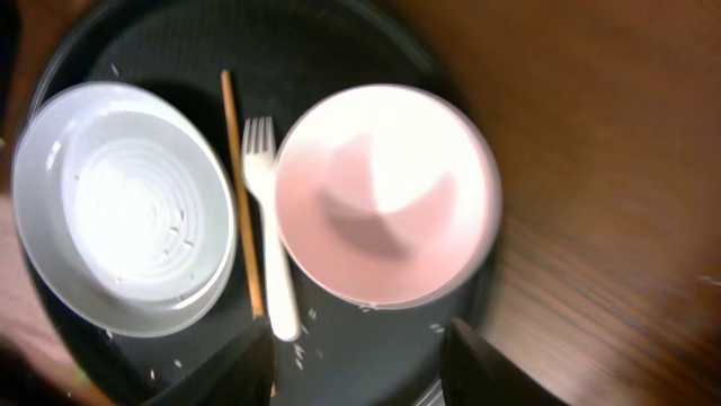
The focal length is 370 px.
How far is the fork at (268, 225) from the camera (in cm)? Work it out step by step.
Actual span ≈ 15.7 cm
Edge pixels: (254, 119), (284, 339)
Apparent span = √((284 - 254)² + (339 - 119)²) = 222 px
Depth = focal length · actual span / apparent span = 370 · 15.7 / 222 = 26.2 cm
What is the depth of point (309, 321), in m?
0.26
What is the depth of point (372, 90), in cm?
18.0
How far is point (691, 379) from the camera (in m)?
0.22
